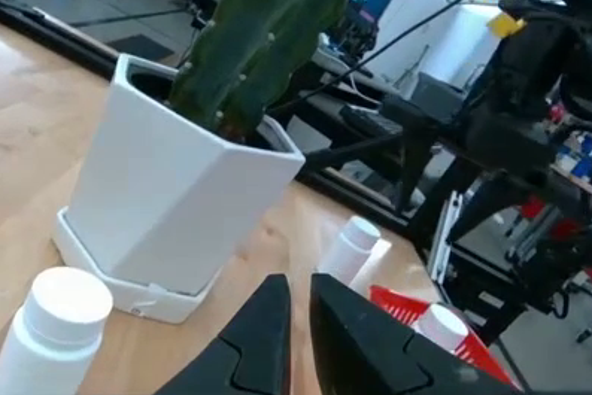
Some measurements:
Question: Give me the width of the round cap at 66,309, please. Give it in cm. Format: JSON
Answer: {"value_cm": 3.3}

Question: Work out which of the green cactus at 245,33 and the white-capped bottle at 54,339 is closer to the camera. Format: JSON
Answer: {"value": "white-capped bottle"}

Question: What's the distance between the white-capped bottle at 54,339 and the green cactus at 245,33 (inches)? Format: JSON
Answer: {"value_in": 7.6}

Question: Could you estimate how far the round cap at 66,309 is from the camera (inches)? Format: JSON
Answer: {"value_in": 8.1}

